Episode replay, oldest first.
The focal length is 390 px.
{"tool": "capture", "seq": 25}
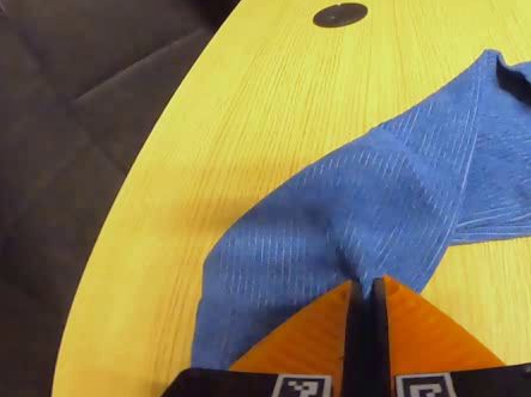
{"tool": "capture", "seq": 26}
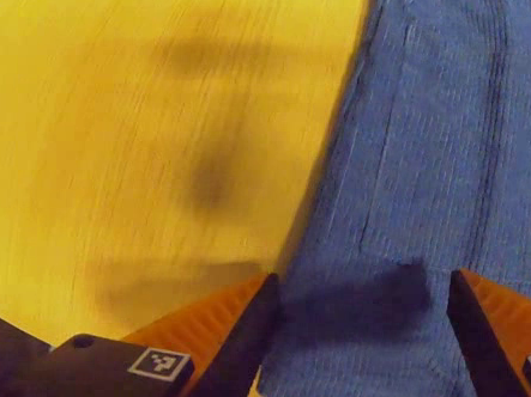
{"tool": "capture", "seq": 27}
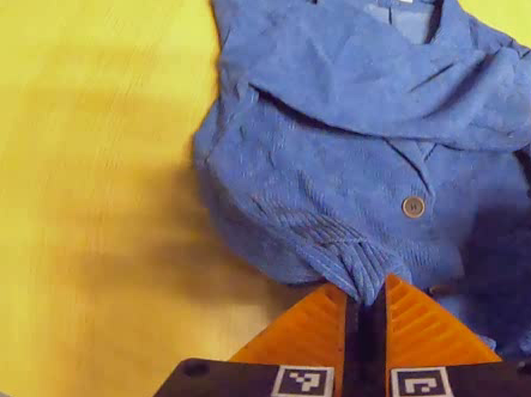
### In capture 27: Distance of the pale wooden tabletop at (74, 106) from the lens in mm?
364

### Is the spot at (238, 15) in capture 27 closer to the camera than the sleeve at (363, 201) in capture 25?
No

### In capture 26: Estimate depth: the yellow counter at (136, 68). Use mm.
217

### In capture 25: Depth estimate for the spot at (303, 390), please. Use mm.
79

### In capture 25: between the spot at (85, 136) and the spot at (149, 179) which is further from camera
spot at (85, 136)

